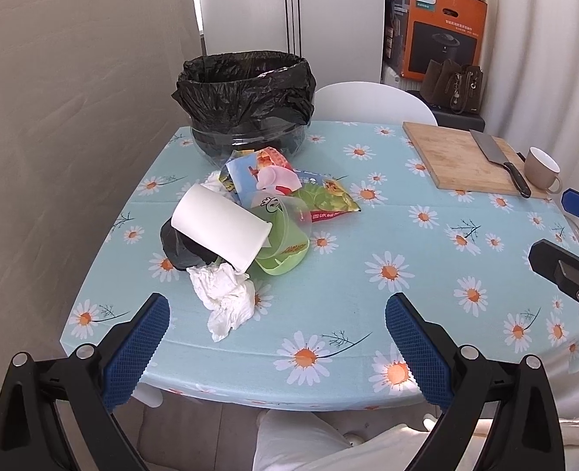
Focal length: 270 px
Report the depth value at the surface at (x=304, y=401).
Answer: Roughly 245 mm from the viewpoint.
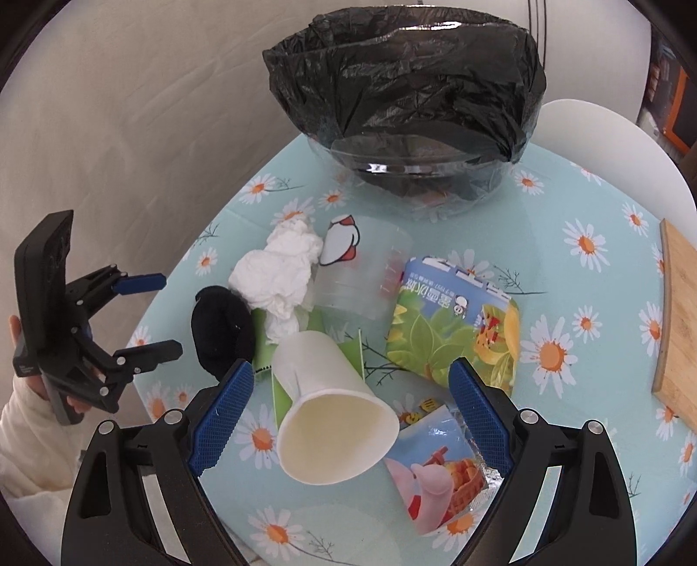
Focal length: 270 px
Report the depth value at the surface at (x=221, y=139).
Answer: Roughly 479 mm from the viewpoint.
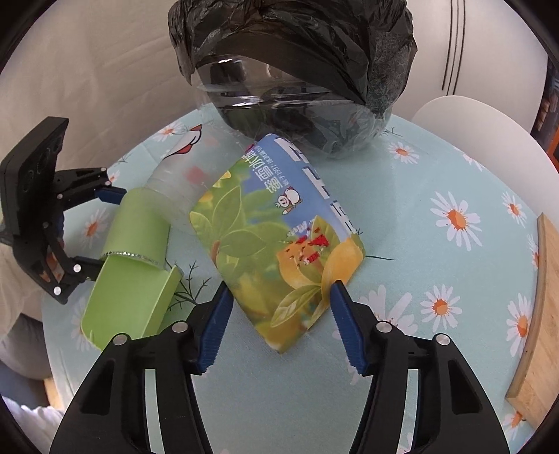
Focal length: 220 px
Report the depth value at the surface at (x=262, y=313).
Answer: Roughly 104 mm from the viewpoint.
